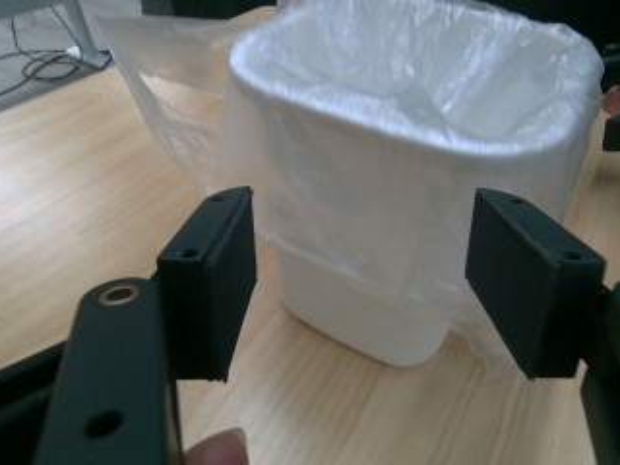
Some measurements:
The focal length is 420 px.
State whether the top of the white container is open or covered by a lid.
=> The top is open, with no lid on it.
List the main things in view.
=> A white bin with a clear plastic liner, a wooden surface, black gripper jaws, a fingertip and some dark cables are in view.
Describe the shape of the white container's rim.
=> The rim is roughly rectangular with rounded corners.
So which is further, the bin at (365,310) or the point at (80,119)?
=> the point at (80,119)
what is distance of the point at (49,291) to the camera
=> 0.277 m
